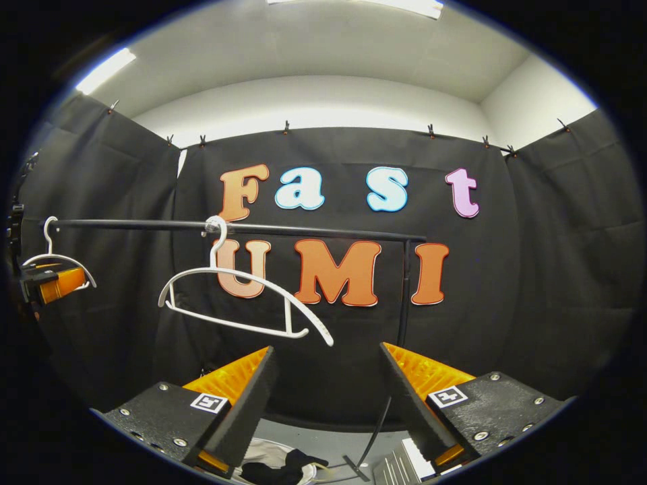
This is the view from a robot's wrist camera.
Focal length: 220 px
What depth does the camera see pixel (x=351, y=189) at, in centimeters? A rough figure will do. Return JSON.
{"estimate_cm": 101}
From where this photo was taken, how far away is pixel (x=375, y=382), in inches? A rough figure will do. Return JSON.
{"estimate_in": 34}
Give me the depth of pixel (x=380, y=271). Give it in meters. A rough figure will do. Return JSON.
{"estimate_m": 0.93}
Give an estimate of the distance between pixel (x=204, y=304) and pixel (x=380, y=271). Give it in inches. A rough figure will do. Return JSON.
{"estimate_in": 38}
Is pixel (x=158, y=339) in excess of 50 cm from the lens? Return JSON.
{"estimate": true}
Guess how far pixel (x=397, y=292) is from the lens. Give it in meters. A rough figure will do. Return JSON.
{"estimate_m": 0.91}
